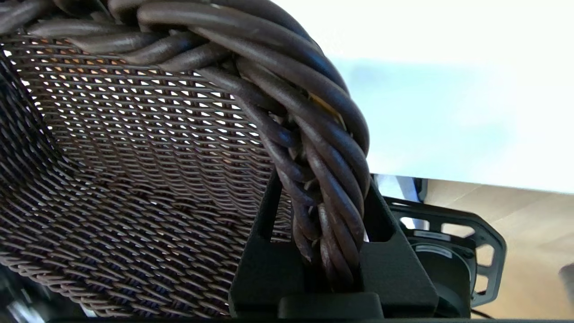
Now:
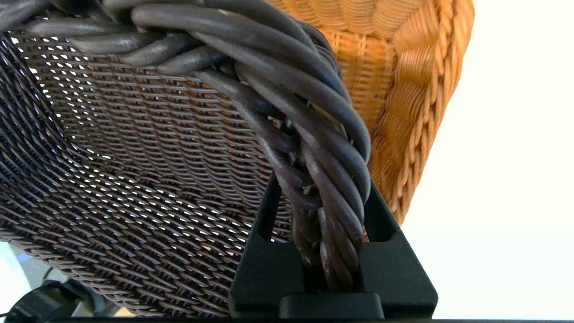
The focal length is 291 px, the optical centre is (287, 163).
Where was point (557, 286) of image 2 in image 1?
[368, 75]
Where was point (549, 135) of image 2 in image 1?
out of view
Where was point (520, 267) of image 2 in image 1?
[342, 71]
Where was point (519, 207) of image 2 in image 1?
[321, 20]
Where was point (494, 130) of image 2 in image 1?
out of view
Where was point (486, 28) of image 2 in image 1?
out of view
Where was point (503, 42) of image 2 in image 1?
out of view
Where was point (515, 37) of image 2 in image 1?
out of view
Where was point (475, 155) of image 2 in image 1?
out of view
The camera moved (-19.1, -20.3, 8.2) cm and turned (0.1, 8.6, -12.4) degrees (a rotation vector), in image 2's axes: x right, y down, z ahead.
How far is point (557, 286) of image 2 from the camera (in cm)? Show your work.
Match in image 1: (368, 75)
Lens distortion: small
Without the rotation = (368, 75) rotated by (-0.1, -8.6, 12.4) degrees = (339, 93)
Shift in x = 339 - 557 = -218 px
Pixels from centre = 339 - 287 = 52 px
Depth = (focal length · move right - pixels from centre · move ahead) / shift = (291 · (-19.1) - 52 · 8.2) / (-218) = (-5558.1 - 426.4) / (-218) = -5984.5 / (-218) = 27.5 cm
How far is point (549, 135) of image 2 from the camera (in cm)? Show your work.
Match in image 1: out of view, so can't triangulate
Depth ≈ 24.2 cm
